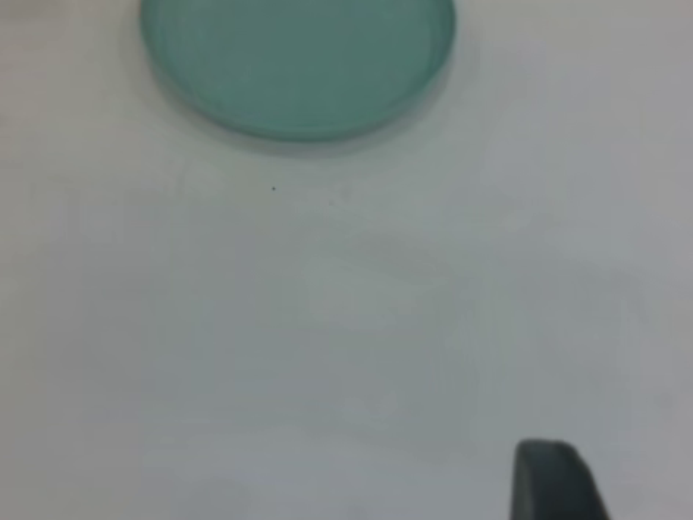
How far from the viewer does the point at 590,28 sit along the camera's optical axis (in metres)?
0.610

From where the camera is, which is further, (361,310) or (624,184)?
(624,184)

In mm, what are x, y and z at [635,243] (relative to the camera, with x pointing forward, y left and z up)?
(519, -165, 9)

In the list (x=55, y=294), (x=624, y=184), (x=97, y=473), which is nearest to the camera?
(x=97, y=473)

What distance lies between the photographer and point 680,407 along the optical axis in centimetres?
46.6

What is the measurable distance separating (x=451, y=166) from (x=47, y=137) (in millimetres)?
244

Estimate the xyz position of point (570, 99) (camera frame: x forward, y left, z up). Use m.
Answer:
(0.575, -0.141, 0.102)

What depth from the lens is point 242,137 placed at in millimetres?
545

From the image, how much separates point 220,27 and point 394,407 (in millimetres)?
282

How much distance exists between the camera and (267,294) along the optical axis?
488mm

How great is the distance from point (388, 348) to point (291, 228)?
0.304ft

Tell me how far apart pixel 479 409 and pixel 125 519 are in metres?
0.183

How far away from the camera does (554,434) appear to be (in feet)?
1.491

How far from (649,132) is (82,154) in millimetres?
346

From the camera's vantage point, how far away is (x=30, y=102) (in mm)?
551

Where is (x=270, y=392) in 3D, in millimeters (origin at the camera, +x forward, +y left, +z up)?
(457, 39, -69)

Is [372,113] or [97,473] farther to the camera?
[372,113]

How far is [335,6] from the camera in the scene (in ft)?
1.973

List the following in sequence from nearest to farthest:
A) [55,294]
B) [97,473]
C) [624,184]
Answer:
[97,473] < [55,294] < [624,184]

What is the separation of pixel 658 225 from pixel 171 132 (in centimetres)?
29.4

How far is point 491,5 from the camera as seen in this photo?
617 mm

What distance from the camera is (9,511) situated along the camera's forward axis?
0.418 metres
